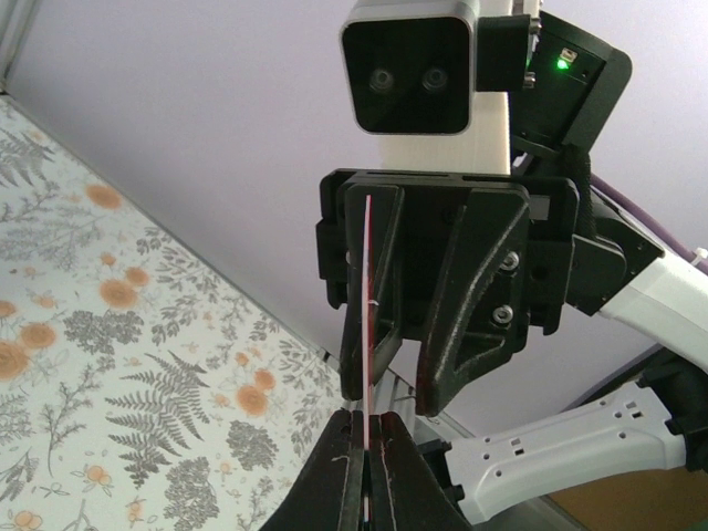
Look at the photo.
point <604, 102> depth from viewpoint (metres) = 0.229
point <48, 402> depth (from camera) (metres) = 0.414
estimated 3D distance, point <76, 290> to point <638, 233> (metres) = 0.521
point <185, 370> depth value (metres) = 0.532
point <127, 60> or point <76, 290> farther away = point <127, 60>
